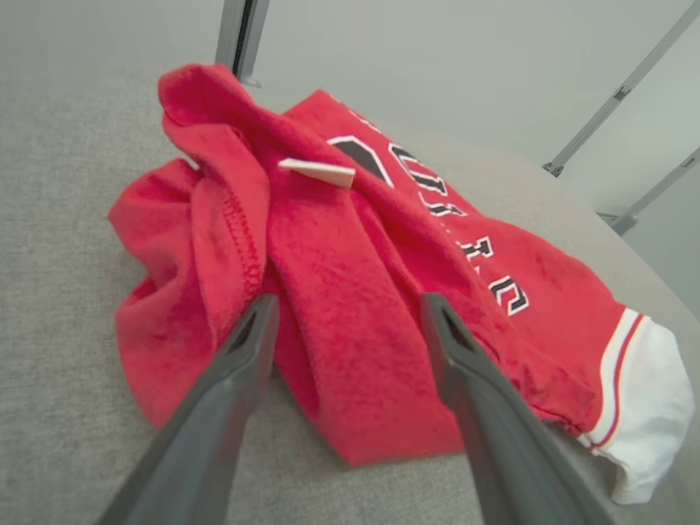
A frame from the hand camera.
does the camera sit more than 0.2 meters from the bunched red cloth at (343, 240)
No.
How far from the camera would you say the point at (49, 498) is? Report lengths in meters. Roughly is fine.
0.10
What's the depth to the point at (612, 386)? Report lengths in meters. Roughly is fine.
0.21
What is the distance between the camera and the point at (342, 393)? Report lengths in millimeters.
122
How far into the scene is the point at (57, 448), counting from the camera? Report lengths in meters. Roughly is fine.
0.11
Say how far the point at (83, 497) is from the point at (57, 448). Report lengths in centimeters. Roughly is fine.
2
